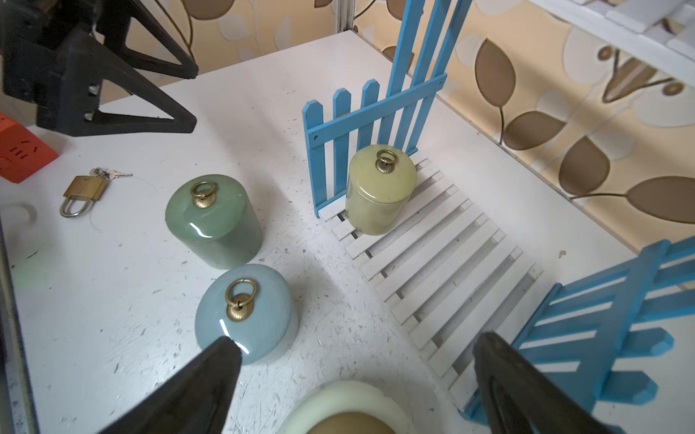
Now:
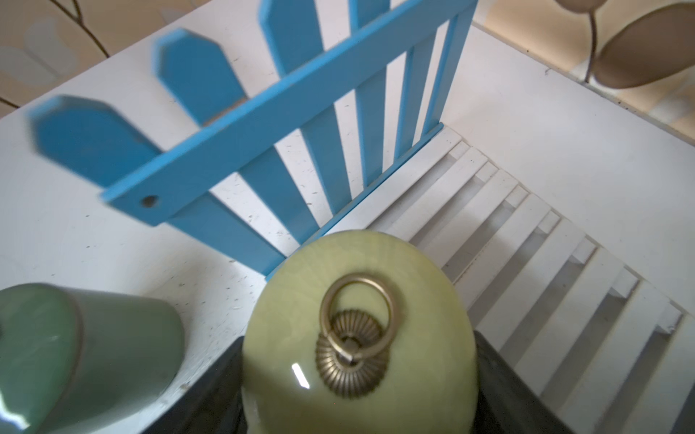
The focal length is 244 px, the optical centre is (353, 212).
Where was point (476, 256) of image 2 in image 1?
[428, 215]
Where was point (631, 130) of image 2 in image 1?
[518, 171]
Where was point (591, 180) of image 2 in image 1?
[493, 192]
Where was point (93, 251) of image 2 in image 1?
hidden
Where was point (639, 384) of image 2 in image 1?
[498, 280]
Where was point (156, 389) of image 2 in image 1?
[248, 255]
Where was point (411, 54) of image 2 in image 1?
[405, 109]
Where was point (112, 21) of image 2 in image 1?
[211, 52]
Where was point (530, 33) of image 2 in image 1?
[471, 111]
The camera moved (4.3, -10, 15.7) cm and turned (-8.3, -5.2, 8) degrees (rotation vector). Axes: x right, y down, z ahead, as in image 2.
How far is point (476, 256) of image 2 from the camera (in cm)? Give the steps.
Same point in image 1: (428, 215)
Lens distortion: small
Corrected for the turn = (428, 215) rotated by (8.3, 5.2, -8) degrees = (451, 166)
Disparity in y = 166 - 256 = -90 px
Pixels from centre = 166 - 212 = -46 px
Depth = (focal length * move down - pixels from centre * move ahead) / disparity = (244 * (-10) - (-46) * 15.7) / (-90) = (-2440 - (-722.2)) / (-90) = -1717.8 / (-90) = 19.1 cm
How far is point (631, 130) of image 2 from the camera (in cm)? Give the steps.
Same point in image 1: (518, 171)
Lens distortion: small
Corrected for the turn = (518, 171) rotated by (8.3, 5.2, -8) degrees = (550, 102)
Disparity in x = 550 - 631 = -81 px
Pixels from centre = 550 - 353 = 197 px
Depth = (focal length * move right - pixels from centre * move ahead) / disparity = (244 * 4.3 - 197 * 15.7) / (-81) = (1049.2 - 3092.9) / (-81) = -2043.7 / (-81) = 25.2 cm
